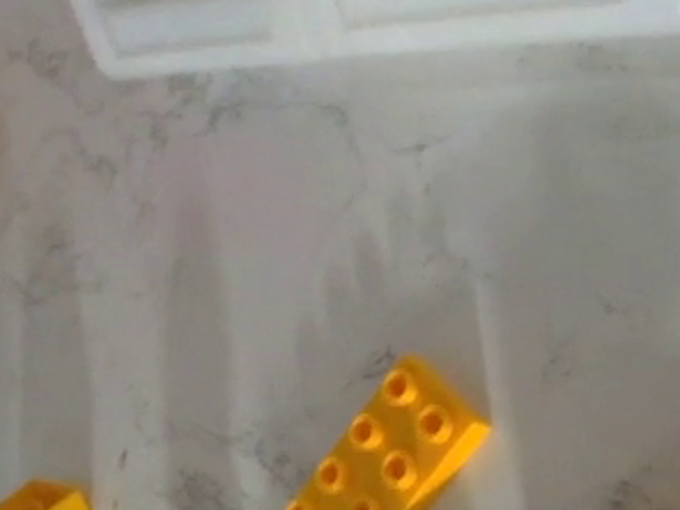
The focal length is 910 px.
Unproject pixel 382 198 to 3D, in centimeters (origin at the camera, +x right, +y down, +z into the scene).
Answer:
(1.4, -1.8, 29.5)

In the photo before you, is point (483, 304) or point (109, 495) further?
point (109, 495)

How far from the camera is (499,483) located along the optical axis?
237mm

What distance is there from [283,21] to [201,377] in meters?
0.13

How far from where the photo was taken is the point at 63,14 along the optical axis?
1.559 ft

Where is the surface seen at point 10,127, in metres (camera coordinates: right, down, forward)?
(-0.174, -0.067, 0.472)

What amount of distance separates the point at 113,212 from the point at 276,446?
0.489ft

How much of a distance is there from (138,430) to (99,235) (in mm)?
97

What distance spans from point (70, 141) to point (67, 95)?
0.098ft

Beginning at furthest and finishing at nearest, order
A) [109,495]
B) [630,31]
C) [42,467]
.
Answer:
[42,467]
[109,495]
[630,31]

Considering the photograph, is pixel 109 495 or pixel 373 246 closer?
pixel 373 246

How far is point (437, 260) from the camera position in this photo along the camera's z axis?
0.27 metres

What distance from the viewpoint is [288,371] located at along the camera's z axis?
0.30 meters

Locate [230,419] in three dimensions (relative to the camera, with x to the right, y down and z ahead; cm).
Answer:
(-3.7, 5.6, 30.5)

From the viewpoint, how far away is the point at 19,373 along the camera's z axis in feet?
1.29

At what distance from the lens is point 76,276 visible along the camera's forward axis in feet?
1.28

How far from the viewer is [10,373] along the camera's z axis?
15.64 inches

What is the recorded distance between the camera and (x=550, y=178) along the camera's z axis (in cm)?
25.8

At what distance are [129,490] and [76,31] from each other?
24.9 centimetres

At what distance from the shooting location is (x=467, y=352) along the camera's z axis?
0.841 feet

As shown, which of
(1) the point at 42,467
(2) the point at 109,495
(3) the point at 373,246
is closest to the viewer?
(3) the point at 373,246

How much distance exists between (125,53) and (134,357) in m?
0.12

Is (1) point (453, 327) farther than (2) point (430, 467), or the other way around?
(1) point (453, 327)
